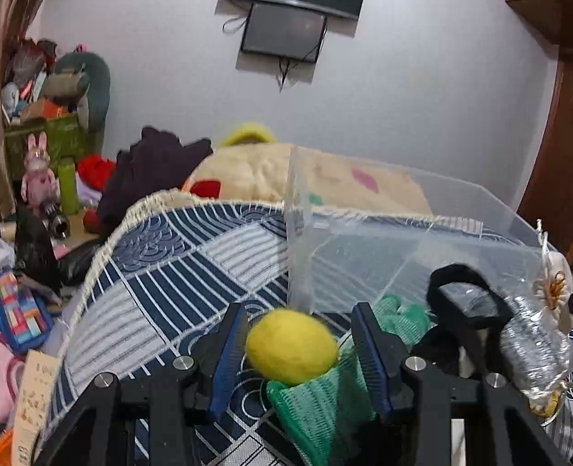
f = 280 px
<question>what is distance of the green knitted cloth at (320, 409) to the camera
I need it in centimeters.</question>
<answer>Looks like 10.1 centimeters.</answer>
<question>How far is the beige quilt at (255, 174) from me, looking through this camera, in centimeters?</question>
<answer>Roughly 67.3 centimeters.</answer>
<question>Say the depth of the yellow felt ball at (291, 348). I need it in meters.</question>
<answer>Close to 0.119 meters.</answer>
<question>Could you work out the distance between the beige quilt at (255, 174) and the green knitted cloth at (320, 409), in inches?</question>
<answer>Roughly 24.4 inches in a straight line.</answer>
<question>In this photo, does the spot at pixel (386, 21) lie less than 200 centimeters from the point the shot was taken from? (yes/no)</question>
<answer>yes</answer>
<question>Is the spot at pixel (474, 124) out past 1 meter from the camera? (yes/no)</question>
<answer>yes</answer>
